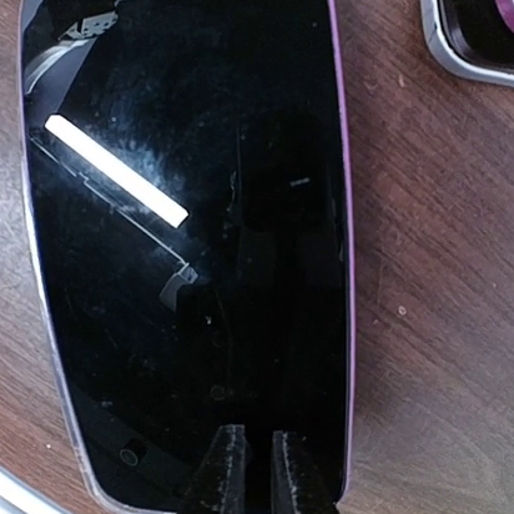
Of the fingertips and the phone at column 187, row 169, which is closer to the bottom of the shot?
the fingertips
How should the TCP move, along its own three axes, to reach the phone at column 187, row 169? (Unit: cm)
left: 1.4; up: 6.4; forward: 2.0
